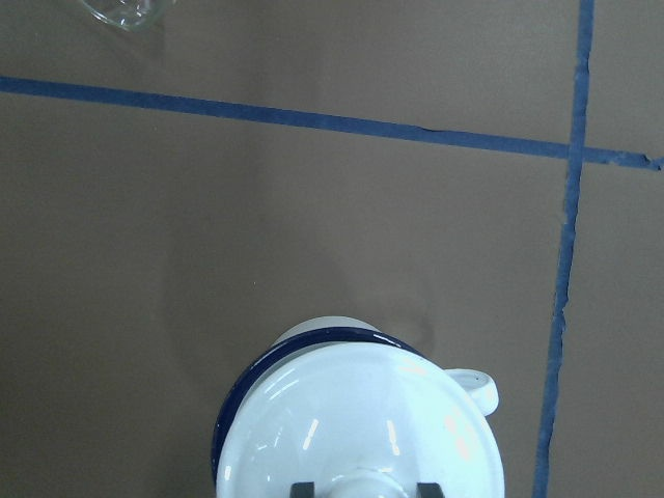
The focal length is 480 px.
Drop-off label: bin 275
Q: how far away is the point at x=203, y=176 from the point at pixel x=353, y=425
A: 19.5 cm.
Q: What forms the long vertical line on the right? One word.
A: Tape
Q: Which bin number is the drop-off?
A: The drop-off is bin 275.
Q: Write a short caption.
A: A gripper's view of white, rounded dishware on a brownish-grey surface.
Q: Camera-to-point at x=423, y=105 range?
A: 31.0 cm.
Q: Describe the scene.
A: A shiny white round object sits over a dark blue rim at the bottom of the view, with a small white handle-like part sticking out to its right. The surface is brownish grey and crossed by two strips of blue tape. Part of a clear object shows at the top left, and the tips of the gripper are just visible at the bottom edge.
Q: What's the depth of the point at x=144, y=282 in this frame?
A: 30.5 cm.
